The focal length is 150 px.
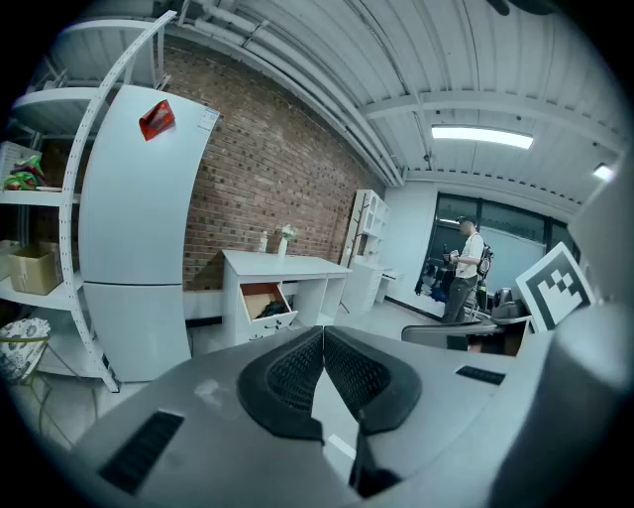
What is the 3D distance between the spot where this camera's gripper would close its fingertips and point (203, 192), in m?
1.336

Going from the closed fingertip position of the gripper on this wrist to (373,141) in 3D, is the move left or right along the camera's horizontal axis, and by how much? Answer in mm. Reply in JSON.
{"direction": "right", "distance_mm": 744}

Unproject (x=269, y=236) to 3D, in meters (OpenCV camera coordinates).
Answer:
(-0.502, -0.165, 1.484)

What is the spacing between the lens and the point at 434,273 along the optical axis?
2673 millimetres

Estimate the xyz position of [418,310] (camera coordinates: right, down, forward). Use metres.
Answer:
(2.007, 1.160, 2.610)

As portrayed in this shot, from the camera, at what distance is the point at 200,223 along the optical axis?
994 mm

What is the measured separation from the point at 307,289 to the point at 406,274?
2294 mm

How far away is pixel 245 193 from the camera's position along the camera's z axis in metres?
1.192

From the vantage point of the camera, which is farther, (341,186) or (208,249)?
(341,186)

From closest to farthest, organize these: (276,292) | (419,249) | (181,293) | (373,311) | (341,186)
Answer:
(181,293) → (276,292) → (341,186) → (373,311) → (419,249)

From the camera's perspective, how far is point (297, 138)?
1.381 m

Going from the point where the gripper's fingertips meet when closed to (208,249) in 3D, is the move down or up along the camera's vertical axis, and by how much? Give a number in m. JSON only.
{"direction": "up", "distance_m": 0.080}

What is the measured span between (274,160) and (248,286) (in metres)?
1.176

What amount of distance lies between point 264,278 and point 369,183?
2590 mm

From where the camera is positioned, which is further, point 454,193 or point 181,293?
point 454,193

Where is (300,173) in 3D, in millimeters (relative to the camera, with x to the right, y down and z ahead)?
(-205, -880, 1539)

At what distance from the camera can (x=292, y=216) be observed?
1624 mm

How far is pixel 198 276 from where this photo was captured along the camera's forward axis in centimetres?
106.0

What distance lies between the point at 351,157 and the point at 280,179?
1331 mm

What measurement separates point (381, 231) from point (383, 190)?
3.705 ft

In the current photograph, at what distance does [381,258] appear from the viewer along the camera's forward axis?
313.8 cm

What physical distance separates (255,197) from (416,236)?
9.818 ft

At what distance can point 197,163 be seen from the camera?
48.1 cm

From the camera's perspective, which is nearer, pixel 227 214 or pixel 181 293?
pixel 181 293

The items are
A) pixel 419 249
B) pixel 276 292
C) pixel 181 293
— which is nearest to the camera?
pixel 181 293

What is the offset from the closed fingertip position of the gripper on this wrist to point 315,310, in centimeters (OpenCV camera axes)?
(-4.6, 53.7, 137.8)

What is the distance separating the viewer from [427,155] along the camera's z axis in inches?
64.81
